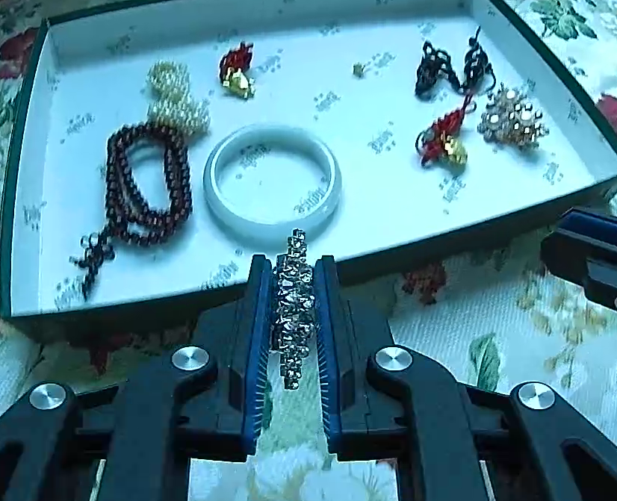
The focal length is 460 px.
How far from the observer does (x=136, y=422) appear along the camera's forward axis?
0.067 meters

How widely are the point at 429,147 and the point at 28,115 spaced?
227 mm

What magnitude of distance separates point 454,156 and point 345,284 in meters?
0.097

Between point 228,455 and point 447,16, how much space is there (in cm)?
35.5

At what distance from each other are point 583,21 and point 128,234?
44.1cm

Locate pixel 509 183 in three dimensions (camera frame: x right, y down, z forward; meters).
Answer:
(0.117, -0.035, 0.247)

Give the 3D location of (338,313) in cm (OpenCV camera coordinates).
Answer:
(0.6, 1.4, 10.1)

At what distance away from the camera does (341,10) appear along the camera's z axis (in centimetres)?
30.6

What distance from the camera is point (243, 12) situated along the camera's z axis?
28.7 cm

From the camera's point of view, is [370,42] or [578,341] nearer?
[578,341]

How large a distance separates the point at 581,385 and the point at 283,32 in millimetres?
290

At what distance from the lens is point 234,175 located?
23.6cm

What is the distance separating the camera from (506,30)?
29.2 cm

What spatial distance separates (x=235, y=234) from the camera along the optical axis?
220 millimetres

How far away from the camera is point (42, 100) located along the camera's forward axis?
23.6 cm

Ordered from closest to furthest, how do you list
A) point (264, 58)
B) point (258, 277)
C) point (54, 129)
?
1. point (258, 277)
2. point (54, 129)
3. point (264, 58)

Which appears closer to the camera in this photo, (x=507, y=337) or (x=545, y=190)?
(x=507, y=337)

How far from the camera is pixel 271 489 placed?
0.552ft

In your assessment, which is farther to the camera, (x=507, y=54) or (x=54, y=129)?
(x=507, y=54)

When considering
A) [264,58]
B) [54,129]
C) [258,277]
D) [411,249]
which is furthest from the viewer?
[264,58]

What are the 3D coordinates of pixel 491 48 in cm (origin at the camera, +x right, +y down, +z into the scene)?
(14.3, -14.8, 30.7)

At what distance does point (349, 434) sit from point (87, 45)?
0.304m

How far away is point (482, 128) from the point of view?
261 millimetres
